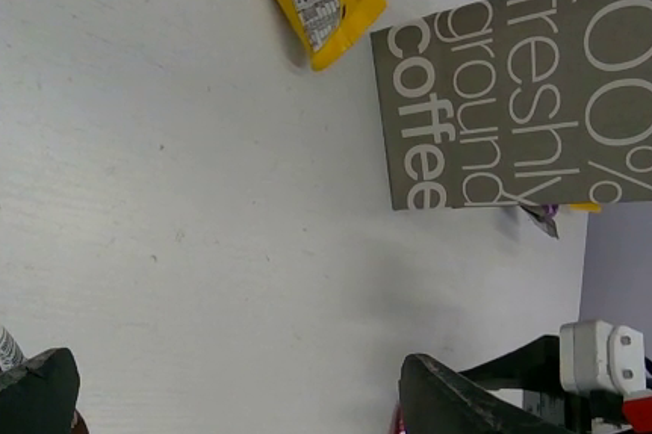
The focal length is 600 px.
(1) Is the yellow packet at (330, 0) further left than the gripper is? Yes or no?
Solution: no
